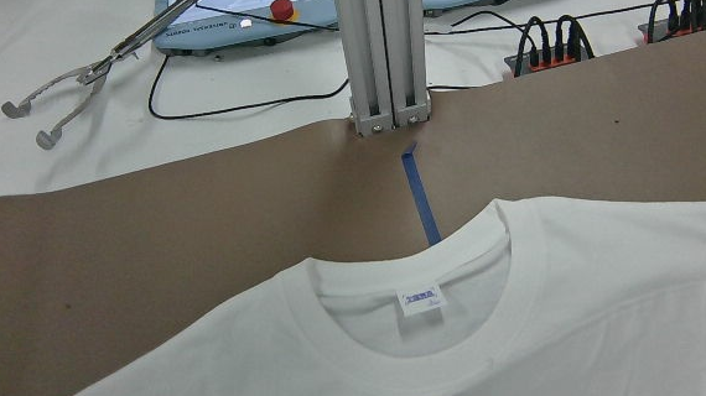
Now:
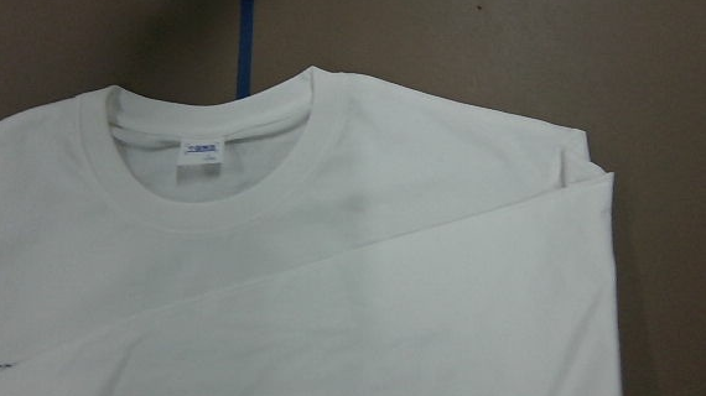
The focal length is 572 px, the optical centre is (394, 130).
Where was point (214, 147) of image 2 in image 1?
[432, 293]
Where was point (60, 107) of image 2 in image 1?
[261, 289]
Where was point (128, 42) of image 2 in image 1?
[310, 216]
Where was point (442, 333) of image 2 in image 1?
out of view
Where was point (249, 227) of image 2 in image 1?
[495, 367]
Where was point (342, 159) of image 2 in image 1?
[559, 277]
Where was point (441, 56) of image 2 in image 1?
[606, 166]
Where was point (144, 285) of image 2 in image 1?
out of view
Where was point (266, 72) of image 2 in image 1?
[449, 214]
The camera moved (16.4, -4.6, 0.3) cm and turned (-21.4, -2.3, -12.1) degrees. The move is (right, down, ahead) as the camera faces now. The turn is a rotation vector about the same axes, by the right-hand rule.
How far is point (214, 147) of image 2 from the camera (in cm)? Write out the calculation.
Same point in image 1: (432, 293)
Lens distortion: small
Without the rotation = (432, 293) rotated by (21.4, 2.3, 12.1) degrees = (442, 83)
Shift in x = 442 − 214 = 228 px
Pixels from centre = 442 − 394 = 48 px
Depth = (focal length × move right − pixels from centre × move ahead) ÷ shift = (572 × 16.4 − 48 × 0.3) ÷ 228 = (9380.8 − 14.4) ÷ 228 = 9366.4 ÷ 228 = 41.1 cm
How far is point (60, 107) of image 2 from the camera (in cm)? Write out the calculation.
Same point in image 1: (261, 289)
Lens distortion: small
Without the rotation = (261, 289) rotated by (21.4, 2.3, 12.1) degrees = (281, 44)
Shift in x = 281 − 60 = 221 px
Pixels from centre = 281 − 394 = -113 px
Depth = (focal length × move right − pixels from centre × move ahead) ÷ shift = (572 × 16.4 − (-113) × 0.3) ÷ 221 = (9380.8 − (-33.9)) ÷ 221 = 9414.7 ÷ 221 = 42.6 cm
